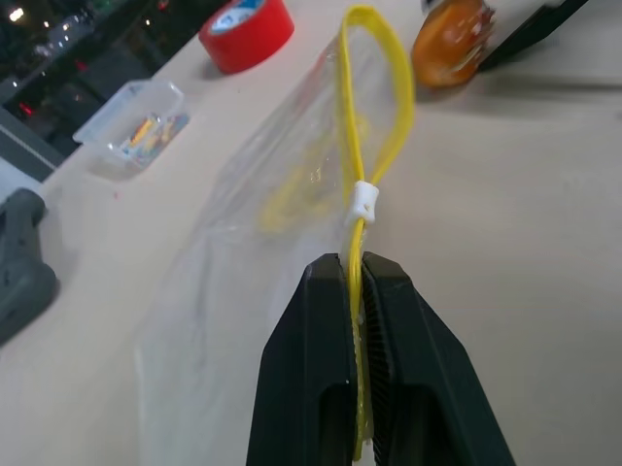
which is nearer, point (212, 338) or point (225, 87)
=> point (212, 338)
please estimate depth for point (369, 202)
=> 9.7 cm
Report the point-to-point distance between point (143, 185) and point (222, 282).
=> 19.5 cm
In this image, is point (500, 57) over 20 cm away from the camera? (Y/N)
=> Y
